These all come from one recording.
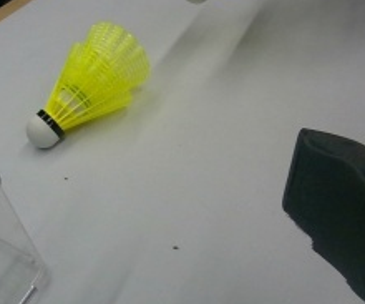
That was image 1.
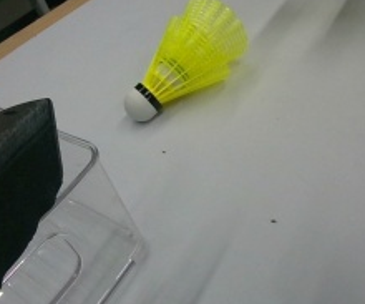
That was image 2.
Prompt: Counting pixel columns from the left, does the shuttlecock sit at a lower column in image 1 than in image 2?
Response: yes

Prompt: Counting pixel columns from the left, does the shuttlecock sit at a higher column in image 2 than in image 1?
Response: yes

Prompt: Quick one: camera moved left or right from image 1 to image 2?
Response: left

